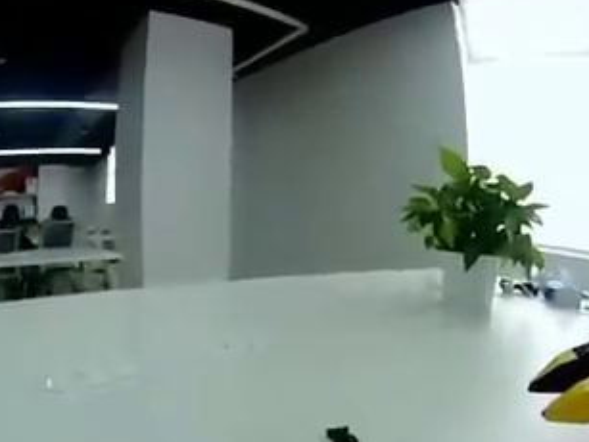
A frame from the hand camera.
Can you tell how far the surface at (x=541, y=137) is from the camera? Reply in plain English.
I'd say 6.7 feet.
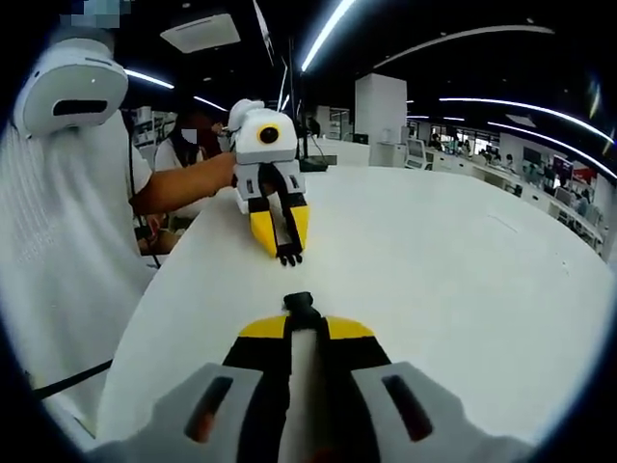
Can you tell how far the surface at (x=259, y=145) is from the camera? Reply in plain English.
I'd say 0.7 feet.
